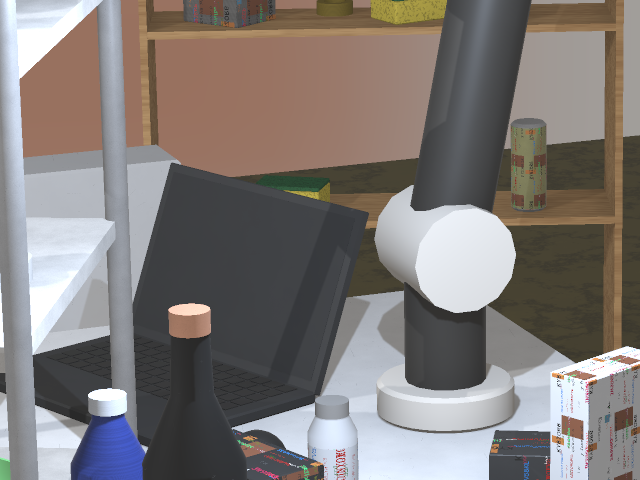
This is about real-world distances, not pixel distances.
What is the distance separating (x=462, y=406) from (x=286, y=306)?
0.24 meters

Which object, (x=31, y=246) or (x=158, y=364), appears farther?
(x=158, y=364)

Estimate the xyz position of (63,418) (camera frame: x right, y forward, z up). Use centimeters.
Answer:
(-24.9, 277.1, -17.3)

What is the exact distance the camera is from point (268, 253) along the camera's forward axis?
2880 millimetres

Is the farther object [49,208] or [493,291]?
[49,208]

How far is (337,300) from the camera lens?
9.179 feet

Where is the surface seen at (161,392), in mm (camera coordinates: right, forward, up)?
(-155, 2801, -149)

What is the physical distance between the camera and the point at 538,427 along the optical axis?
8.910 feet

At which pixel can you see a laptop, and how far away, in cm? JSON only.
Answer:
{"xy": [250, 288], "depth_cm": 288.8}

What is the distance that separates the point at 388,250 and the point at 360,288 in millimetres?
3341

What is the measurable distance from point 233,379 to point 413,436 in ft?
0.75

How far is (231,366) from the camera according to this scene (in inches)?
113.47

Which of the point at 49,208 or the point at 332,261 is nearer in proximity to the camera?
the point at 332,261

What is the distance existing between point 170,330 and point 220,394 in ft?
2.46

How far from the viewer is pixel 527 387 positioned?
2835 mm

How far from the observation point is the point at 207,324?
2.04m

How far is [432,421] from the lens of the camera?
2699mm

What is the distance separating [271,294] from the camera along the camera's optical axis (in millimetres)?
2865
